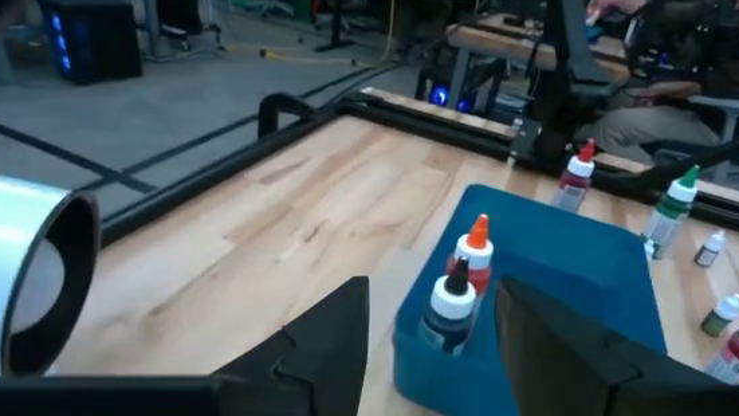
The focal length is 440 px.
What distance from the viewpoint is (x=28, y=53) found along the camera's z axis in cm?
357.3

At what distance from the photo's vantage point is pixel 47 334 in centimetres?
25.5

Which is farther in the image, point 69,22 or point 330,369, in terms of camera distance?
point 69,22

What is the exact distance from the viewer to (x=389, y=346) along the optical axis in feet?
1.167

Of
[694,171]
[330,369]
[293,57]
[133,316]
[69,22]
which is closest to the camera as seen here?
[330,369]

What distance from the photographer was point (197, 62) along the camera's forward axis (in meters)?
4.055

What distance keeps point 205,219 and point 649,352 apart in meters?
0.470

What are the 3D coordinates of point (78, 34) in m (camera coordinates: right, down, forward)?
(-1.941, -1.160, 3.039)

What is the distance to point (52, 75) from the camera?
3285 millimetres

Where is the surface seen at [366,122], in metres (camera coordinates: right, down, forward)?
(-0.004, -0.154, 0.796)

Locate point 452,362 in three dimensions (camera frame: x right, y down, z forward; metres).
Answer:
(0.053, 0.099, 0.270)

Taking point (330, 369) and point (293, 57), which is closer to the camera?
point (330, 369)

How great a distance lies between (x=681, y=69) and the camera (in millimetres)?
2000

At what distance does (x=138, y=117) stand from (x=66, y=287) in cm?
299.0

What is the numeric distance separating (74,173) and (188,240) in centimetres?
218.6

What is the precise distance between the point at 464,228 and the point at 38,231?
0.384 m

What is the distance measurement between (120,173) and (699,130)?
2.850m

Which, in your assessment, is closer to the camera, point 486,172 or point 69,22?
point 486,172

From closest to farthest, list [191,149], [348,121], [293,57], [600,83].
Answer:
1. [600,83]
2. [348,121]
3. [191,149]
4. [293,57]

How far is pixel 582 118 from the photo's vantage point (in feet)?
2.126

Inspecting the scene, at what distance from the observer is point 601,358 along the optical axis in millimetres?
61

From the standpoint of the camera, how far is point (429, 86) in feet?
9.323

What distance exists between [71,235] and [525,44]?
1967mm
